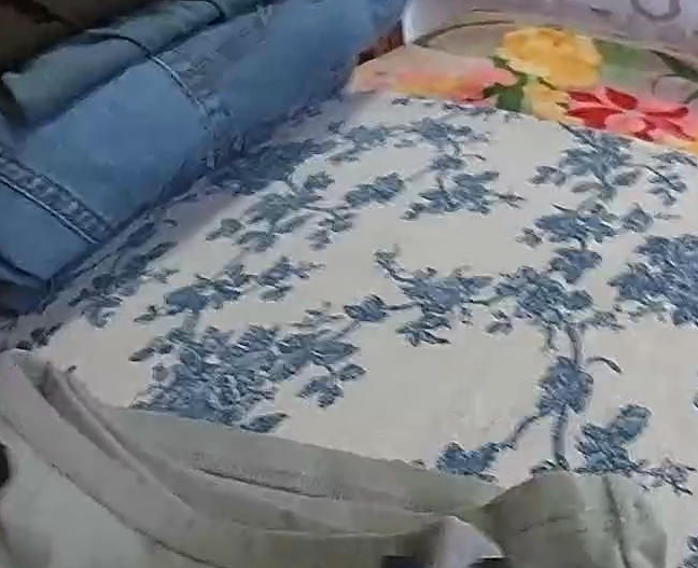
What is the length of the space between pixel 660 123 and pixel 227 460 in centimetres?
96.3

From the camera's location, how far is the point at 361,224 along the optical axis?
1.081 feet

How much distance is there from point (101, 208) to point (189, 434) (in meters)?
0.110

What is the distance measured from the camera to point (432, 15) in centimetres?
221.5

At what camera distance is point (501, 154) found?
0.366 m

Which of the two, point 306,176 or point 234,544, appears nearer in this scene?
point 234,544

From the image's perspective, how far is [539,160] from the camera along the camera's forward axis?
13.97 inches

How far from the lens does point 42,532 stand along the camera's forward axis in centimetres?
15.9

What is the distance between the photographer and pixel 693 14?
1679 mm

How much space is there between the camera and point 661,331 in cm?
23.8

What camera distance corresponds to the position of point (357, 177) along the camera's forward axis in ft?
1.213

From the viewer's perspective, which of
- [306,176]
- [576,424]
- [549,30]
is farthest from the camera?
[549,30]

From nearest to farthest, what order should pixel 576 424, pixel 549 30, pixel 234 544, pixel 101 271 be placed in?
pixel 234 544
pixel 576 424
pixel 101 271
pixel 549 30

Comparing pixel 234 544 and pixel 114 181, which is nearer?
pixel 234 544

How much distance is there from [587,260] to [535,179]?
0.247 ft

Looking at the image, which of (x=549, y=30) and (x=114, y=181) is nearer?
(x=114, y=181)

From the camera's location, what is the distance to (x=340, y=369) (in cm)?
24.9

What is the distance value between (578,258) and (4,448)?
23.5 cm

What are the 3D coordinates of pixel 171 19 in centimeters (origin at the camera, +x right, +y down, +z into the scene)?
(-8.4, -12.5, 28.7)

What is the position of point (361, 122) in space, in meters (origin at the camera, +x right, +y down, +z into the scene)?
(0.006, -0.106, 0.427)

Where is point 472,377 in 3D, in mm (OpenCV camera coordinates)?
(44, 33, 235)

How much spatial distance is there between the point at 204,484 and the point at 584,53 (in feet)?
3.927

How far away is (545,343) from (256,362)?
0.112m
